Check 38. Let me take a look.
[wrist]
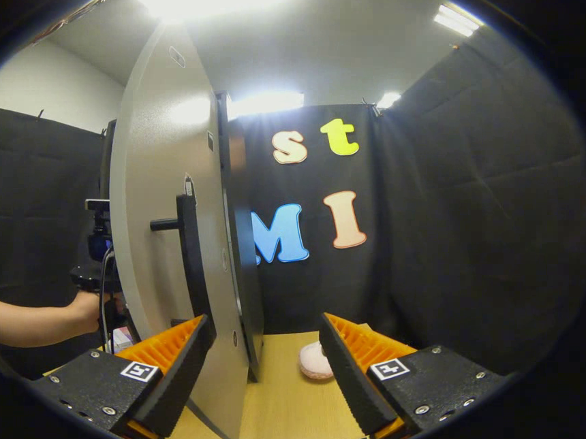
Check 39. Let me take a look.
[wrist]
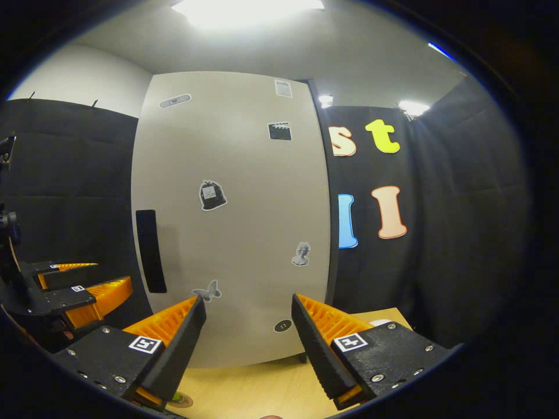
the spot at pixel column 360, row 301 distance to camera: 33.3 inches
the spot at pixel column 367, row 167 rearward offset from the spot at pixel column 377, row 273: 6.8 inches
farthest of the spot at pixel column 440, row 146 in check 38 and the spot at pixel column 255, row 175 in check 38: The spot at pixel column 255, row 175 in check 38
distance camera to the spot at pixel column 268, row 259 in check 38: 42.2 inches
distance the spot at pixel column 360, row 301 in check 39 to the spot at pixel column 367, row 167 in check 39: 34.3 inches
